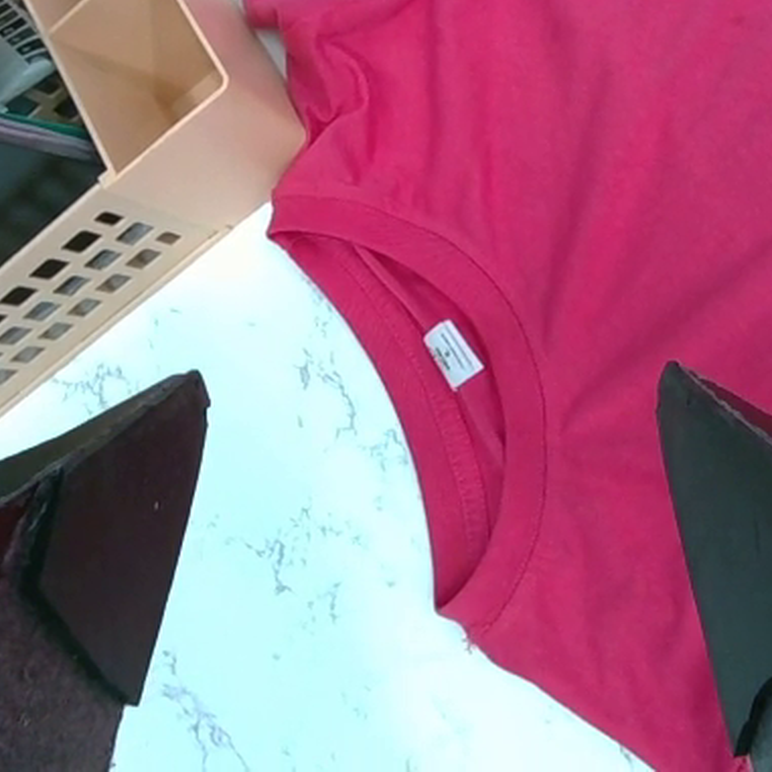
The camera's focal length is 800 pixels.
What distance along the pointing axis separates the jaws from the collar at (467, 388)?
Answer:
Looks like 10.6 centimetres.
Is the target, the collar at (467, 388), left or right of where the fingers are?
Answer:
That's right.
